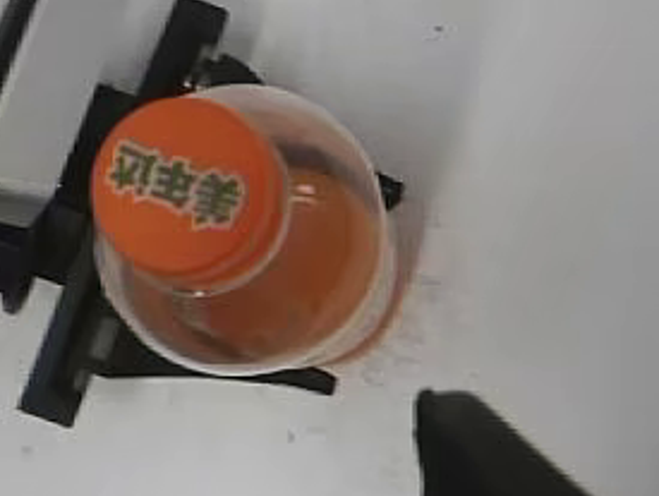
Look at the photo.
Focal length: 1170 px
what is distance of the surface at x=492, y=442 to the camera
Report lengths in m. 0.109 metres.
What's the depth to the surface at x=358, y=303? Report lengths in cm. 23.8 centimetres.
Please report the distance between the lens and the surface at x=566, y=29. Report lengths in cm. 41.6 centimetres.
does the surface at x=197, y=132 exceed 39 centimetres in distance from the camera No.
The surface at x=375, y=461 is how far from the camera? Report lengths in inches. 16.0 inches.
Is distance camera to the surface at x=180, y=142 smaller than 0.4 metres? Yes.
